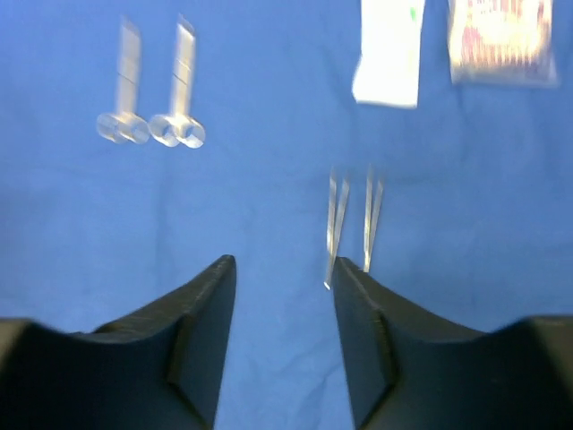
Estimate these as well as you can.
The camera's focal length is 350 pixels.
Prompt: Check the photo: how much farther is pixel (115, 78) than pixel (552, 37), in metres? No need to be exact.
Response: roughly 0.08 m

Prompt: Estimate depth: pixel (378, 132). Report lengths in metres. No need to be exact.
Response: roughly 0.35 m

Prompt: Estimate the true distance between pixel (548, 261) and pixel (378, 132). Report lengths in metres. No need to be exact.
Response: roughly 0.19 m

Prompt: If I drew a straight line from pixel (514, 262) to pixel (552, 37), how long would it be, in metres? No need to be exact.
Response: roughly 0.21 m

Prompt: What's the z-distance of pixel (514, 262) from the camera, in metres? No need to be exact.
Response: roughly 0.32 m

